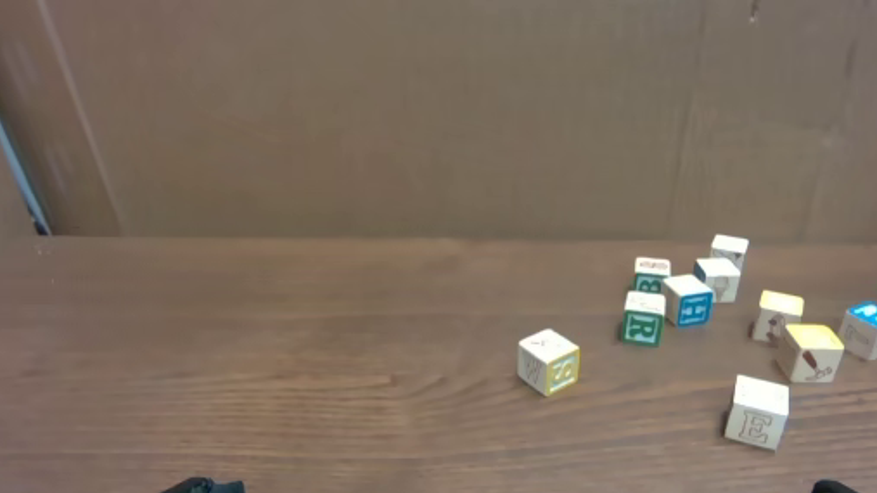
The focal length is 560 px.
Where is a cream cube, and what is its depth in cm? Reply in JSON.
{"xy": [780, 305], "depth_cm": 43.2}
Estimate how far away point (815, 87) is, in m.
0.54
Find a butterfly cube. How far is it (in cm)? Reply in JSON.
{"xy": [872, 326], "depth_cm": 40.8}
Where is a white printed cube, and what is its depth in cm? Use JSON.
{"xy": [545, 352], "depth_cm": 38.0}
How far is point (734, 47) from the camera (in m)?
0.53
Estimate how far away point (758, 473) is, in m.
0.32
